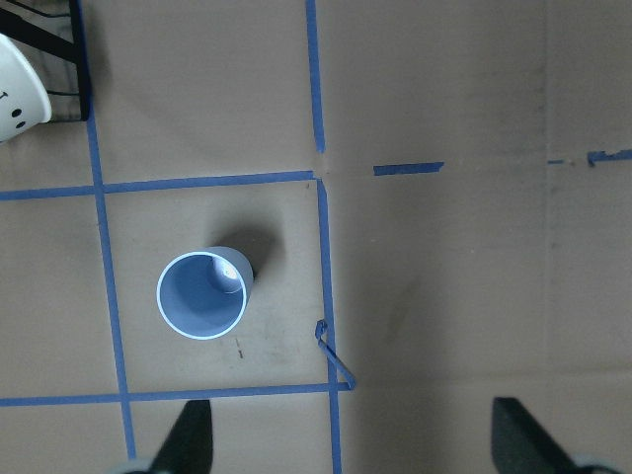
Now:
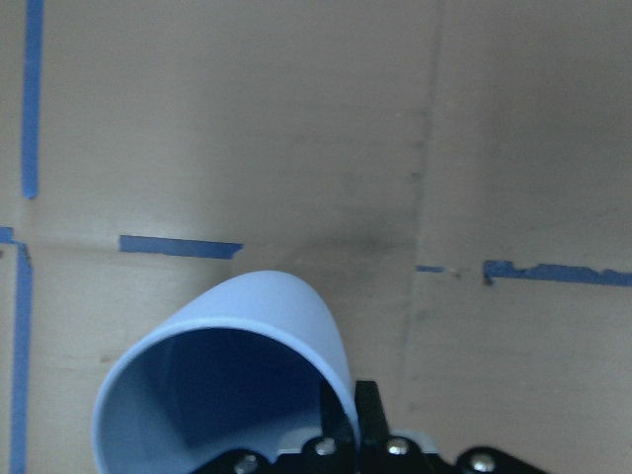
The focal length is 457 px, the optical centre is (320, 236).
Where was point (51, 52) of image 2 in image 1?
[326, 67]
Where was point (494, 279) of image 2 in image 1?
[595, 163]
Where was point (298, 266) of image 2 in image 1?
[477, 170]
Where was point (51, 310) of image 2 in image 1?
[338, 215]
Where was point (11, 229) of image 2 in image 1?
[312, 171]
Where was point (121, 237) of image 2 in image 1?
[374, 167]
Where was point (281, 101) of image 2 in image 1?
[459, 75]
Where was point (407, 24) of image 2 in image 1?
[527, 20]
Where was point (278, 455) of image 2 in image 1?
on the gripper
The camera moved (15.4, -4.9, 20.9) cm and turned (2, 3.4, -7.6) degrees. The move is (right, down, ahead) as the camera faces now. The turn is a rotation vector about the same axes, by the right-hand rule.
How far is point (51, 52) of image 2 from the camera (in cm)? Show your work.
In image 1: (326, 67)
Lens distortion: small
Without the rotation = (326, 67) rotated by (-2, -3.4, 7.6) degrees = (320, 85)
Parallax in x = 320 - 51 = 269 px
Pixels from centre = 320 - 320 = 0 px
Depth = (focal length × move right - pixels from centre × move ahead) / parallax = (457 × 15.4 - 0 × 20.9) / 269 = (7037.8 - 0) / 269 = 7037.8 / 269 = 26.2 cm
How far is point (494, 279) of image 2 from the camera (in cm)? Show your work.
In image 1: (595, 163)
Lens distortion: small
Without the rotation = (595, 163) rotated by (-2, -3.4, 7.6) degrees = (564, 215)
Parallax in x = 564 - 494 = 70 px
Pixels from centre = 564 - 320 = 244 px
Depth = (focal length × move right - pixels from centre × move ahead) / parallax = (457 × 15.4 - 244 × 20.9) / 70 = (7037.8 - 5099.6) / 70 = 1938.2 / 70 = 27.7 cm
